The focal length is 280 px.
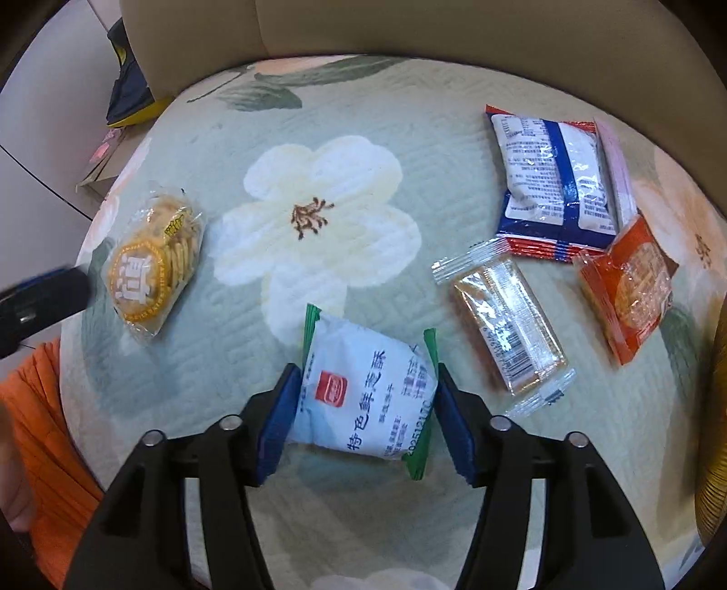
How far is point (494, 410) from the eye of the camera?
0.422 feet

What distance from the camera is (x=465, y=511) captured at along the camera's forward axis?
114 millimetres

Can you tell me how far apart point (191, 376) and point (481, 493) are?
0.620 feet

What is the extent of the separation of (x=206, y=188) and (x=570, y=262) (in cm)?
27.7

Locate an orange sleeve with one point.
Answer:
(41,435)

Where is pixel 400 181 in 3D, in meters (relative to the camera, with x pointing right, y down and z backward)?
(0.025, -0.077, -0.170)

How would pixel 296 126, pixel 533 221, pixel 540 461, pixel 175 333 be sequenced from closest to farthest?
pixel 540 461 < pixel 533 221 < pixel 175 333 < pixel 296 126

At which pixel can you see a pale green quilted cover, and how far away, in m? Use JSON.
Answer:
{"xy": [409, 150], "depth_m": 0.176}

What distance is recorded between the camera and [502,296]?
0.136m

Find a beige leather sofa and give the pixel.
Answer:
(409, 27)

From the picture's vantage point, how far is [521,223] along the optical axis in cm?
14.4

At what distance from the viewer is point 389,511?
0.395 ft

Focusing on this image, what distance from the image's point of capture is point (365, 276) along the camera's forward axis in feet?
0.517

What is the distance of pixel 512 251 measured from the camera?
0.477ft

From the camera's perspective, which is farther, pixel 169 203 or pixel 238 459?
pixel 169 203

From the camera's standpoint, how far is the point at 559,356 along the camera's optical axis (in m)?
0.125

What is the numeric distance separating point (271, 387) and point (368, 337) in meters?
0.074

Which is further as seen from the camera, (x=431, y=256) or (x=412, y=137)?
(x=412, y=137)

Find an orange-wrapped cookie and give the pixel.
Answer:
(629, 290)

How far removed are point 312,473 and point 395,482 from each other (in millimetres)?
45

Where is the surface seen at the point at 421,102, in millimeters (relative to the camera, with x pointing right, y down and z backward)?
(49, -163, -186)

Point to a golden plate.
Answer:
(715, 430)

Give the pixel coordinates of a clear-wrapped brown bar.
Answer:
[508, 327]
